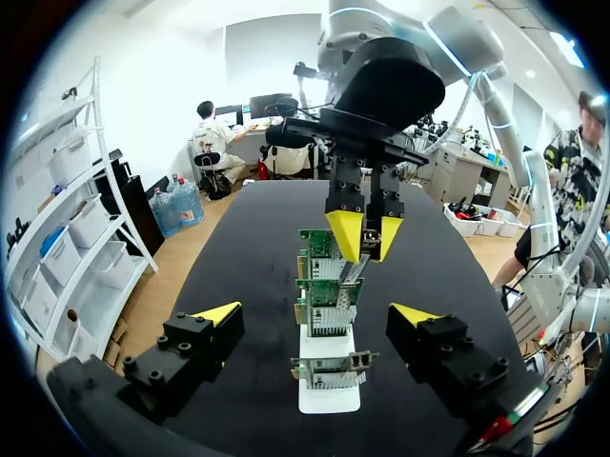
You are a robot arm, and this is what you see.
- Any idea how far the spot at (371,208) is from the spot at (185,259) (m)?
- About 1.674 m, straight-line.
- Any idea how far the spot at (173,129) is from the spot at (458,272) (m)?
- About 2.902 m, straight-line.
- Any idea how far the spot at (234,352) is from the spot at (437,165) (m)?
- About 2.304 m, straight-line.
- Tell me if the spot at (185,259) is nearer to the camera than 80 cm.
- no
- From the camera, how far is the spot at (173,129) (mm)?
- It's 1809 mm away.
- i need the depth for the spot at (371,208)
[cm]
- Somewhere near 17.8 cm.
